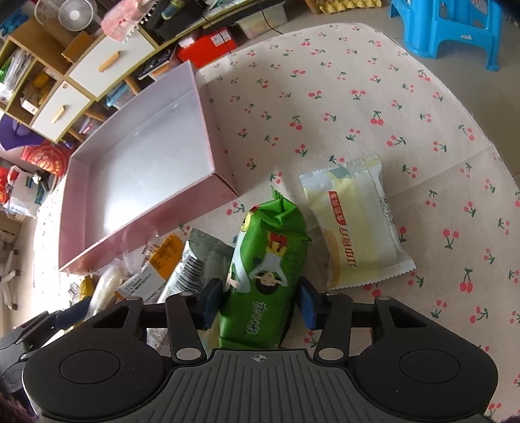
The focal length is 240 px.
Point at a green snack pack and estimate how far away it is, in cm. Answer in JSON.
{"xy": [273, 240], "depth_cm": 11.9}
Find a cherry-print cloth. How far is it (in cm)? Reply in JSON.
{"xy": [324, 96], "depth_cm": 21.1}
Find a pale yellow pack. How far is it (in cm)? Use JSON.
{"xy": [345, 196], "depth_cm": 16.3}
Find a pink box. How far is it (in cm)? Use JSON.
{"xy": [154, 169], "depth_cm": 26.4}
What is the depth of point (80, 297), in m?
0.22
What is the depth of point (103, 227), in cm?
27.3
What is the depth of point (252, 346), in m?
0.11
